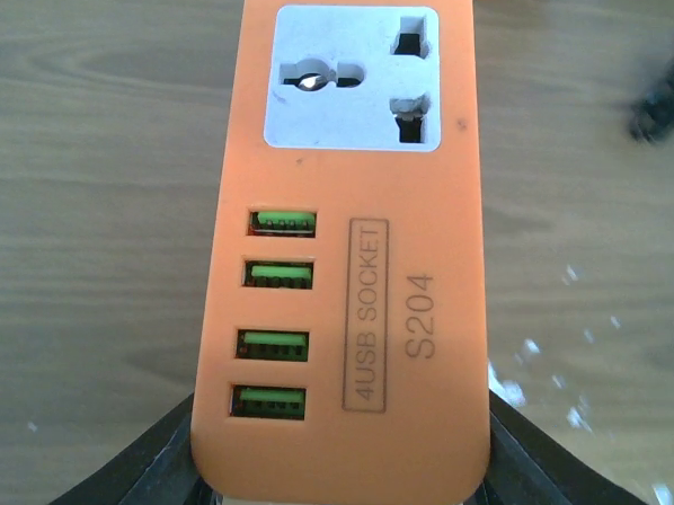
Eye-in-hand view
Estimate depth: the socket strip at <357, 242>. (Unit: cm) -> Around 7.6 cm.
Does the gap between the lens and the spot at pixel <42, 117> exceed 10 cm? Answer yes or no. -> yes
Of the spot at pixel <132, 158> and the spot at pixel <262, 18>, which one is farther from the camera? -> The spot at pixel <132, 158> lies farther out.
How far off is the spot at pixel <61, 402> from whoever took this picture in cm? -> 17.0 cm, roughly.
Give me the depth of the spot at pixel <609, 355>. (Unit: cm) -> The spot at pixel <609, 355> sits about 19.3 cm away.
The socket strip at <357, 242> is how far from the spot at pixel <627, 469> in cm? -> 17.9 cm or so.
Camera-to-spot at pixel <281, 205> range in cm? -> Close to 7.9 cm.
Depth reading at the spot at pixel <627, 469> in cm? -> The spot at pixel <627, 469> sits about 17.8 cm away.
